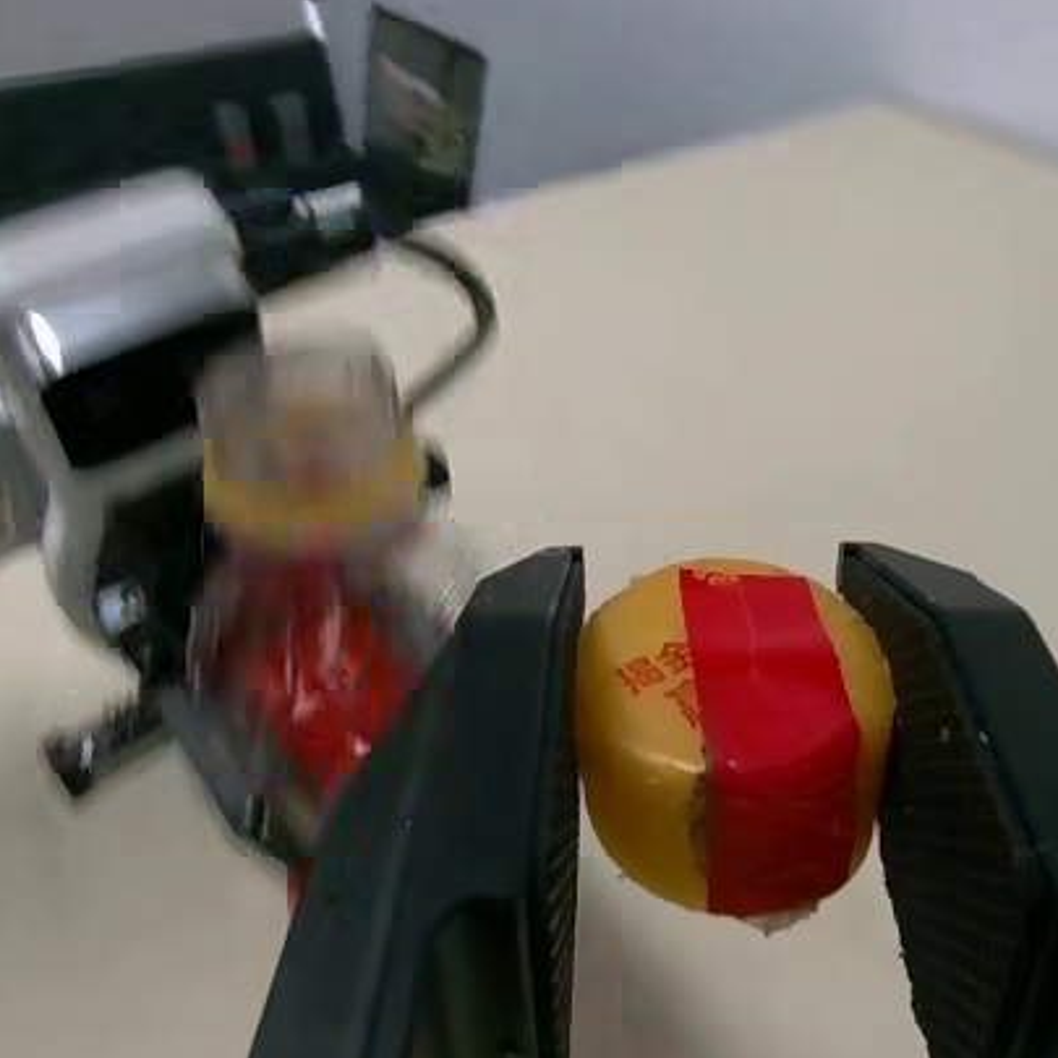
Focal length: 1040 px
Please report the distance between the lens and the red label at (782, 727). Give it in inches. 3.0 inches.
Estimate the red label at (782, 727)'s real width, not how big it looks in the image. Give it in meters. 0.011 meters.
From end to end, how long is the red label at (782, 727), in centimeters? 2.7 centimeters.
